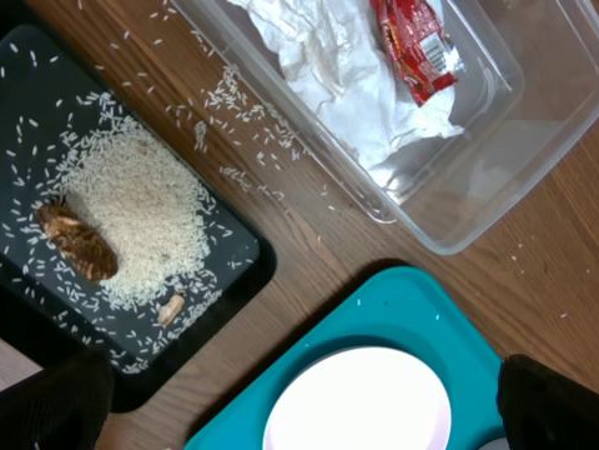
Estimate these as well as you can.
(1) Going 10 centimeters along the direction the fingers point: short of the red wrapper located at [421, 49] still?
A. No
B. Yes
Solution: B
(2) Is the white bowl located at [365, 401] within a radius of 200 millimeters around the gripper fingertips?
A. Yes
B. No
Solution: B
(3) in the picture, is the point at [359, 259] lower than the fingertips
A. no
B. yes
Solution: A
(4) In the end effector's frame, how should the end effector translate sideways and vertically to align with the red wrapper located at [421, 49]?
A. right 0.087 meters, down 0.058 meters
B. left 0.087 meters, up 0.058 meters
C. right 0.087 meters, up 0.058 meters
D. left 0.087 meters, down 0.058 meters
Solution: C
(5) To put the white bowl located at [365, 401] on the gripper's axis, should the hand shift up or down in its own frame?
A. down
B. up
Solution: A
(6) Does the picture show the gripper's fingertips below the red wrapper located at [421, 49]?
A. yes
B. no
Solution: A
